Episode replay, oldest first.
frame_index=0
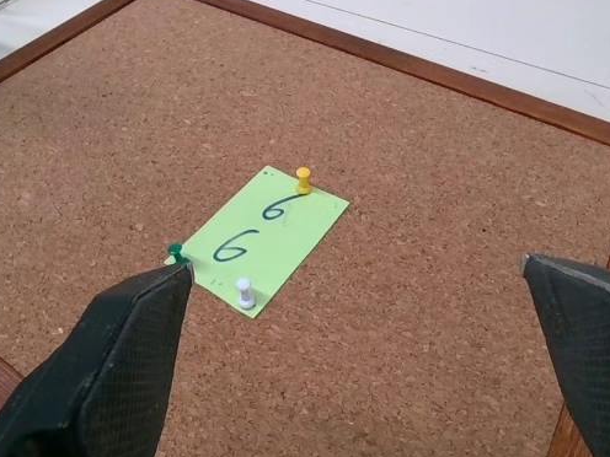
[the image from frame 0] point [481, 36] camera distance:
35cm
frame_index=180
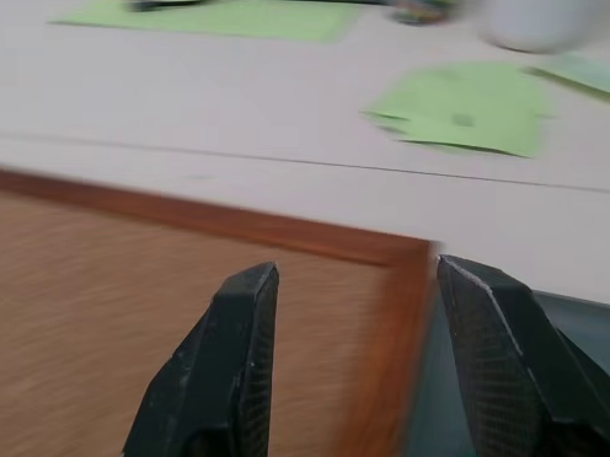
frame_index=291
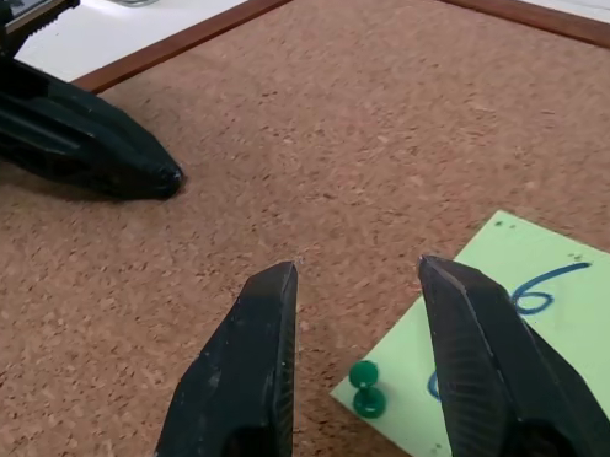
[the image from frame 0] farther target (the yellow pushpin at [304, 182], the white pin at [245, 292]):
The yellow pushpin
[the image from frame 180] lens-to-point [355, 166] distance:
28cm
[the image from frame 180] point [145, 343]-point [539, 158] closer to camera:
Point [145, 343]
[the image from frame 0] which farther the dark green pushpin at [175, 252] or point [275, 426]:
The dark green pushpin at [175, 252]
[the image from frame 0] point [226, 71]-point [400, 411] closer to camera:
Point [400, 411]
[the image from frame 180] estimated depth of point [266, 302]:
8cm
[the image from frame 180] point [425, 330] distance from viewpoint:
18cm
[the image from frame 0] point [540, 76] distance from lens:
32cm
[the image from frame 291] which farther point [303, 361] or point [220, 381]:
Point [303, 361]
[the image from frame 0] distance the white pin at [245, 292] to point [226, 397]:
4cm
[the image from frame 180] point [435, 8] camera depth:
40cm
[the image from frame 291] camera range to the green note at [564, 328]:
12cm
